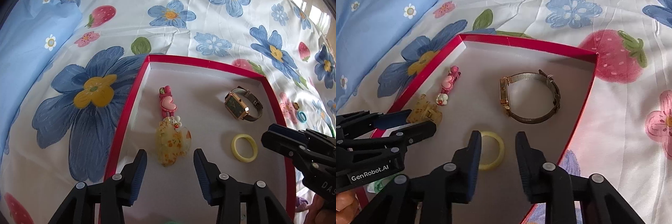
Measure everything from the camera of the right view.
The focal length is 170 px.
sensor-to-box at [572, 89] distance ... 149 millimeters
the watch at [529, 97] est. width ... 58 millimeters
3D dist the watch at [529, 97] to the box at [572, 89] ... 44 millimeters
